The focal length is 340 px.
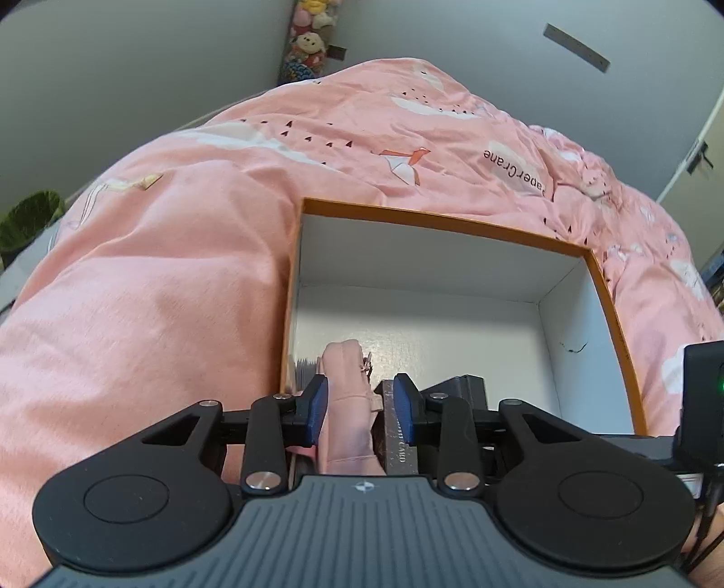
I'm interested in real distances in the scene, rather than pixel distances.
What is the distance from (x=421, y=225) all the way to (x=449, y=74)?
1.945 m

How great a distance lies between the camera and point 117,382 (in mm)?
122

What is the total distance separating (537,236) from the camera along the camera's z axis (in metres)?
0.289

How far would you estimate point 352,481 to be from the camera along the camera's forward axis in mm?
62

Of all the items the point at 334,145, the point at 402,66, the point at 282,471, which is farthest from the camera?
the point at 402,66

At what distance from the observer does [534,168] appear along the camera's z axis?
638 millimetres

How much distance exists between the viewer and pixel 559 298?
352 mm

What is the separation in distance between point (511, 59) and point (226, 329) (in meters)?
2.109

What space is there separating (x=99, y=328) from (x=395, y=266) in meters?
0.259

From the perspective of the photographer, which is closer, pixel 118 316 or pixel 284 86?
pixel 118 316

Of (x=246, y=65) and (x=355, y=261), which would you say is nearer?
(x=355, y=261)

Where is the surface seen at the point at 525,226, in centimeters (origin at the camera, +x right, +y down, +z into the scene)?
(23.0, -10.8, 43.4)

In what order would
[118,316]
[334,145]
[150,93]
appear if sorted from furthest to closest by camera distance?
[150,93], [334,145], [118,316]

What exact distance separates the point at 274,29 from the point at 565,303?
207.9 centimetres

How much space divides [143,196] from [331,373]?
0.214 meters

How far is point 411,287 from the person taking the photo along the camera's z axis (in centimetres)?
36.0

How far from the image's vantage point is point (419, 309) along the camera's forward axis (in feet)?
1.175

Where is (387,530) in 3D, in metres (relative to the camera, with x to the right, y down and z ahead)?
(0.004, 0.040, 0.050)

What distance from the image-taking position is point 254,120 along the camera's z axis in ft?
1.565

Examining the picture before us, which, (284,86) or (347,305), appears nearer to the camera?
(347,305)

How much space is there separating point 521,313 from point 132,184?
0.441m

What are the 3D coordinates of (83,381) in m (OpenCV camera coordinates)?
(-0.130, 0.036, 0.113)

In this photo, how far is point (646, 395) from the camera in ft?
0.974
